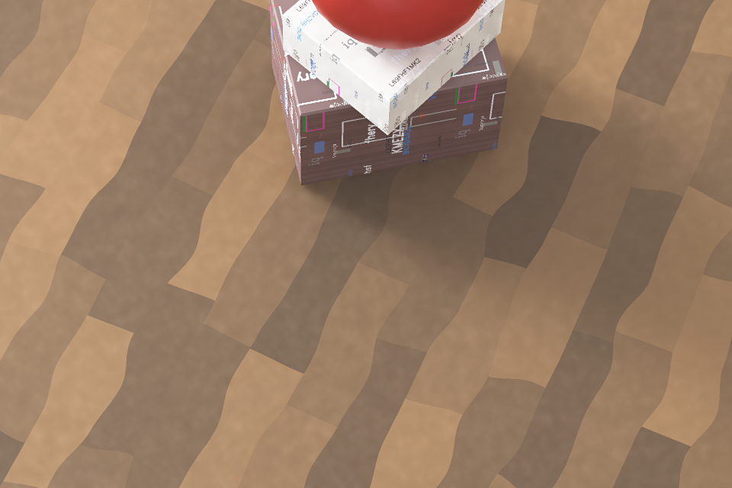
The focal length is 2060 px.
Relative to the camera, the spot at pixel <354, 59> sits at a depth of eight hundred eight millimetres.
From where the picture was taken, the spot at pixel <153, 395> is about eight hundred thirty-three millimetres away.
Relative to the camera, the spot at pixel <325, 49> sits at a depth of eight hundred eleven millimetres.
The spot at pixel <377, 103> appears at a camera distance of eight hundred nine millimetres.
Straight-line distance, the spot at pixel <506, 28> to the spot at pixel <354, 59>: one hundred thirty-two millimetres.
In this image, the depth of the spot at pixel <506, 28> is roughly nine hundred nineteen millimetres.
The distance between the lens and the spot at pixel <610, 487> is eight hundred nineteen millimetres.
